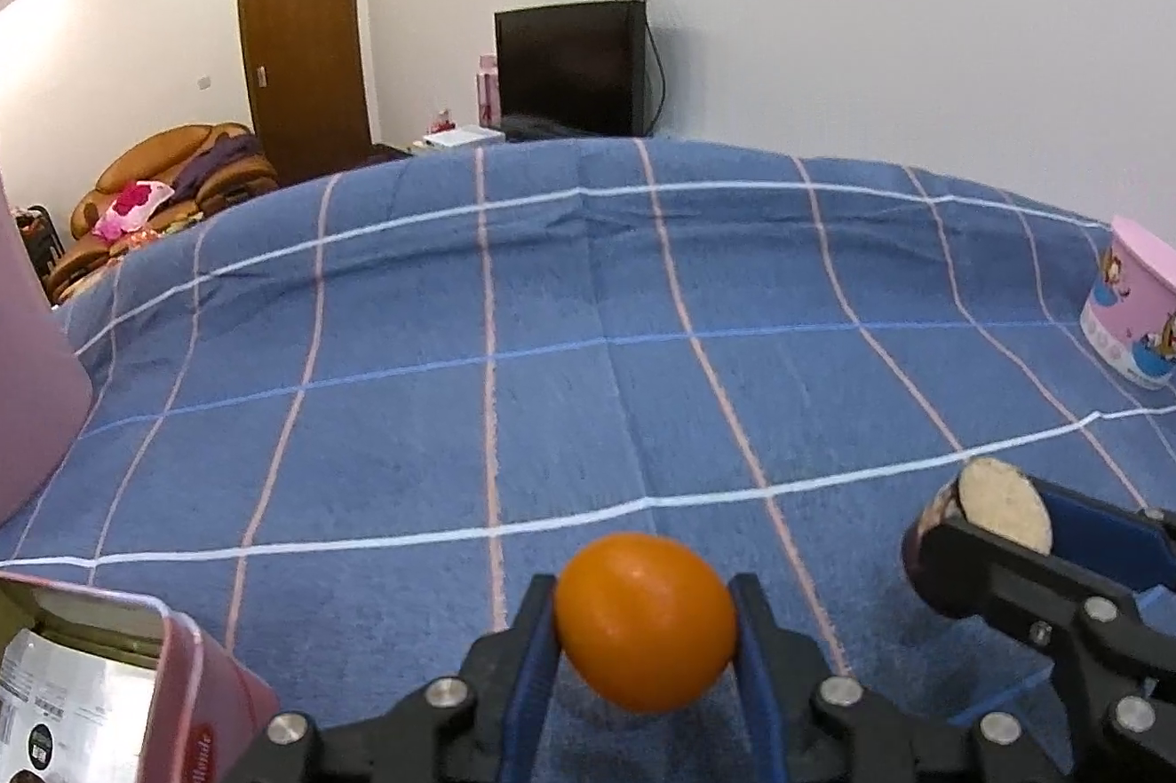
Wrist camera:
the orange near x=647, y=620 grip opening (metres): 0.038
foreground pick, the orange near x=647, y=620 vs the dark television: orange
